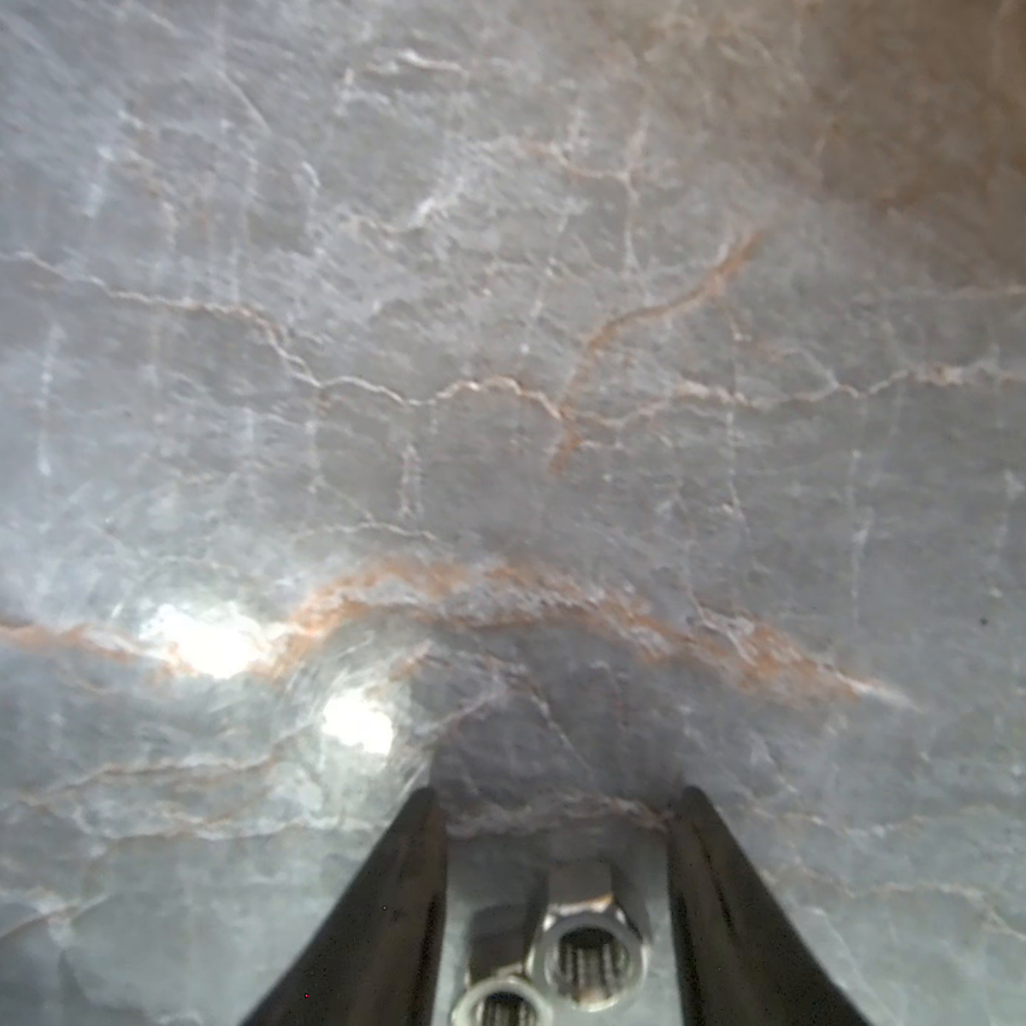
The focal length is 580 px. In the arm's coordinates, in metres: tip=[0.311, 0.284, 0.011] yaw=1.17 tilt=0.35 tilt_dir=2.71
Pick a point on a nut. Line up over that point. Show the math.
Nut: at (591, 952)
Spot straight below the gripper: (555, 828)
Error right in the image: about 0.006 m
Error up in the image: about -0.018 m
Image right, in the arm's axes = (cos(yaw), sin(yaw)) = (cos(1.17), sin(1.17)) = (0.390, 0.921)
Image up, in the arm's axes = (-sin(yaw), cos(yaw)) = (-0.921, 0.390)
Move = error right * image right + error up * image up = 0.006 * (0.390, 0.921) + (-0.018) * (-0.921, 0.390) = (0.019, -0.001) m
Goal = tip + move = (0.311, 0.284) + (0.019, -0.001) = (0.330, 0.283) m
Distance to move = sqrt(0.019^2 + (-0.001)^2) = 0.019 m
Lined up already (within 0.02 m)? 0.019 < 0.02, so yes
